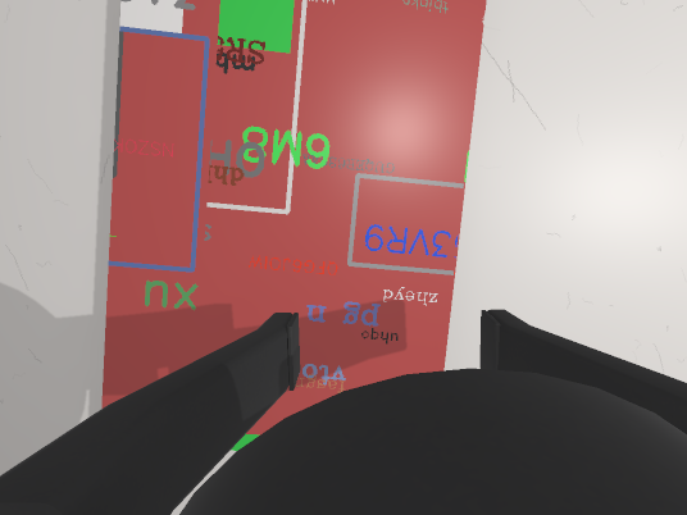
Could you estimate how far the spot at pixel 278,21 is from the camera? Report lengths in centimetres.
It's 14.9 cm away.
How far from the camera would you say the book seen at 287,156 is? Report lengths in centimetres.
The depth is 15.5 cm.
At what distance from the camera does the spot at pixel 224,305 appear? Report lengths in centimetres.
Depth: 16.2 cm.
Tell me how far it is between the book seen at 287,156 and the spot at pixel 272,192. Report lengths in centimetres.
Best guess: 1.5 cm.
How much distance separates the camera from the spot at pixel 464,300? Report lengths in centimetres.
Estimated at 17.4 cm.
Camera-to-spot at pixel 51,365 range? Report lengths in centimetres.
Somewhere near 17.3 cm.
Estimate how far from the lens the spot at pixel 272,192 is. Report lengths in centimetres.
15.7 cm.
